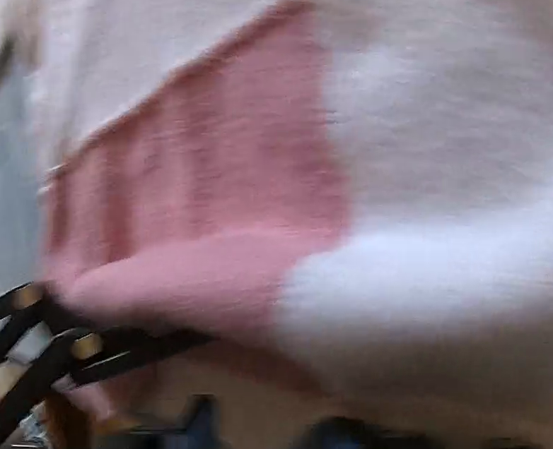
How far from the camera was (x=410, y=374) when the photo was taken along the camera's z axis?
94 mm

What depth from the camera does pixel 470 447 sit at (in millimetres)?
97

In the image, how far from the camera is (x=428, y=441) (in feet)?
0.29

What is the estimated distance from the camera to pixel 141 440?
0.295ft

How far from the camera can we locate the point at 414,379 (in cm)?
9.4
